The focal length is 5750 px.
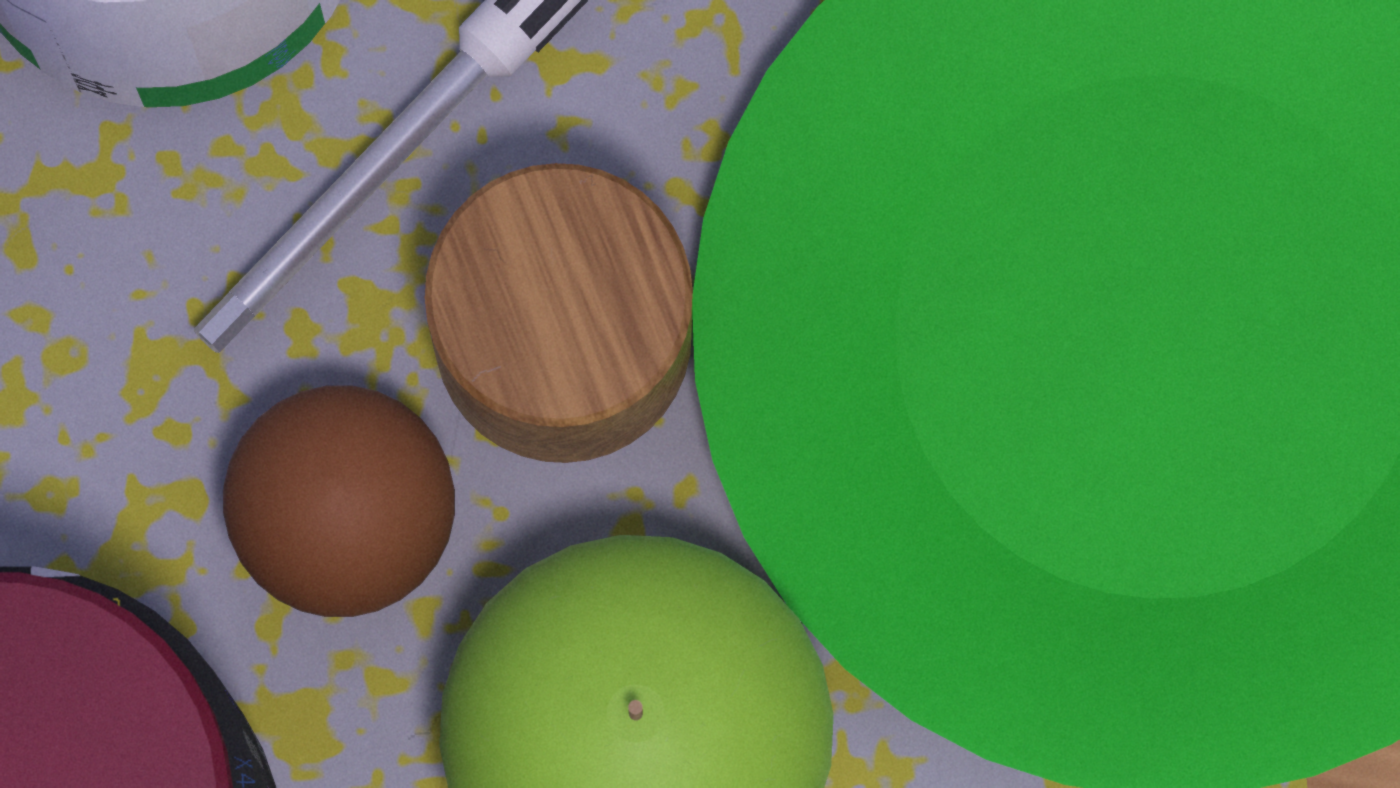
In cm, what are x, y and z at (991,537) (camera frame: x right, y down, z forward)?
(5.5, 2.7, 107.8)

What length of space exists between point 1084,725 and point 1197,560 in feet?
0.133

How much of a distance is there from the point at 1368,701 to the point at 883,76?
14.8cm

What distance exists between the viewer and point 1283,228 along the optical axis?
1088 millimetres

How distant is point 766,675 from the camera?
3.344 feet

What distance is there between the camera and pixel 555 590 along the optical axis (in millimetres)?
1024

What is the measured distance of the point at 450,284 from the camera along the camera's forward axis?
3.420 ft

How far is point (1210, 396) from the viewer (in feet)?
3.552

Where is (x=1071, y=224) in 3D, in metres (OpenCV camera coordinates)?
(0.070, -0.032, 1.088)

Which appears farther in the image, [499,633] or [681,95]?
[681,95]

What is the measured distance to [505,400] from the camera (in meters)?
1.039

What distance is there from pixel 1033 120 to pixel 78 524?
0.196 metres

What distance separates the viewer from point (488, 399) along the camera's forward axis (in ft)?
3.409

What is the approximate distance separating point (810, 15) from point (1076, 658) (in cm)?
13.0

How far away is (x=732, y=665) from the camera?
40.01 inches
